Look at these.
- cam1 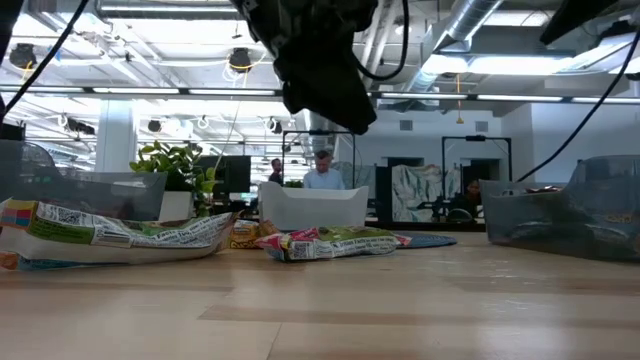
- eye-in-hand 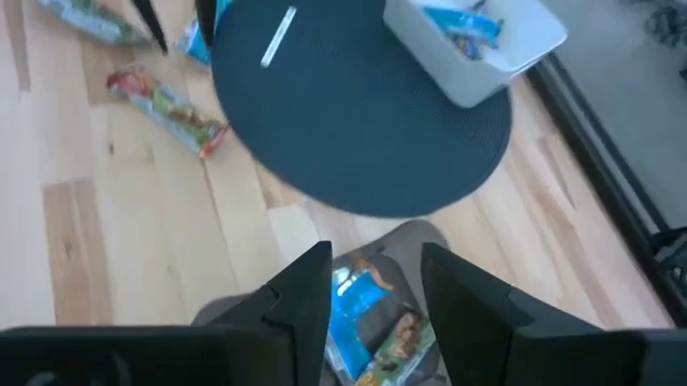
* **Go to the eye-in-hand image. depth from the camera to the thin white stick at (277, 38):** 41.5 cm
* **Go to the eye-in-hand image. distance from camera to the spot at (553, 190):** 43.1 cm
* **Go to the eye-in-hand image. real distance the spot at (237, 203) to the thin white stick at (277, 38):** 21.4 cm
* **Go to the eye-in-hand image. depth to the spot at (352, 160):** 37.7 cm
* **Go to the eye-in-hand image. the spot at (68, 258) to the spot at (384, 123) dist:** 32.8 cm
